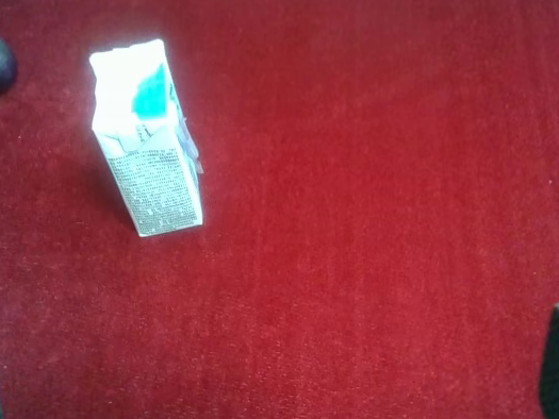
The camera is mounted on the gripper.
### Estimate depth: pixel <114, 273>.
~41.0 centimetres.

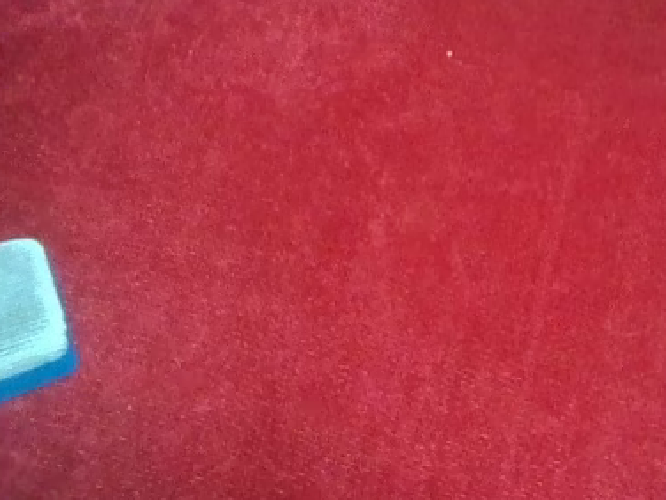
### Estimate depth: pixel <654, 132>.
~44.0 centimetres.

